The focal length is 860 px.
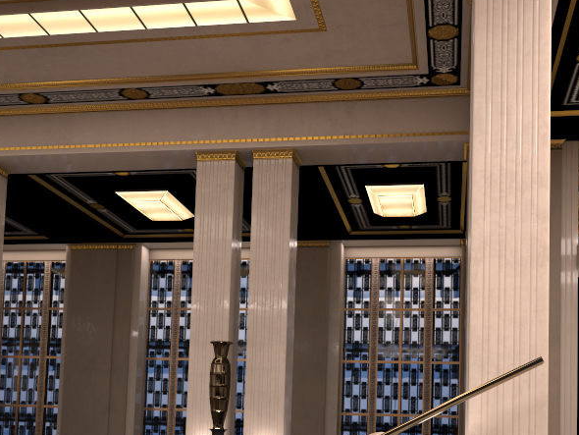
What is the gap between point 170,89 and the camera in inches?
612

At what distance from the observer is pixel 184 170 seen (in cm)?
1692

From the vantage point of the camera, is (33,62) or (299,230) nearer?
(33,62)

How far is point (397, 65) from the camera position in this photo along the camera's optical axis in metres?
14.5

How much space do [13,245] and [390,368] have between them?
10.7m

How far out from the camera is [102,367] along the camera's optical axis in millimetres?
22236

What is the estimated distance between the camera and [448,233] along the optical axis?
2130cm

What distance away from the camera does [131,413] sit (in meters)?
21.9

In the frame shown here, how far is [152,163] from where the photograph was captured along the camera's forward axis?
16.6 metres

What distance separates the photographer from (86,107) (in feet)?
53.6

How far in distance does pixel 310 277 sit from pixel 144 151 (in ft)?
23.5

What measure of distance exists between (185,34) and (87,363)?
1137 centimetres

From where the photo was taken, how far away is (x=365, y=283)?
2223 cm

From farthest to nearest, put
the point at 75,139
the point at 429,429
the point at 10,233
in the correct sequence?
1. the point at 10,233
2. the point at 429,429
3. the point at 75,139

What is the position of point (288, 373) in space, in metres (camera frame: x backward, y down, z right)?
(-14.84, 2.69, -0.03)

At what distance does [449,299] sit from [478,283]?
14.0 metres

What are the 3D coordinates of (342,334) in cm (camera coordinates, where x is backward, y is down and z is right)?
(-2195, 296, 134)

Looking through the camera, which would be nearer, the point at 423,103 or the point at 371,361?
the point at 423,103

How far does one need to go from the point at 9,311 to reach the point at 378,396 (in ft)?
34.3

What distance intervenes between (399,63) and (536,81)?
621 centimetres

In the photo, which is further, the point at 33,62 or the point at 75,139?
the point at 75,139

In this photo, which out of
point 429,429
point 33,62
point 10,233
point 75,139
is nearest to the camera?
point 33,62

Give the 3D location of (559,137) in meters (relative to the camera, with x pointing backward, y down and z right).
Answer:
(-14.66, -1.27, 4.43)
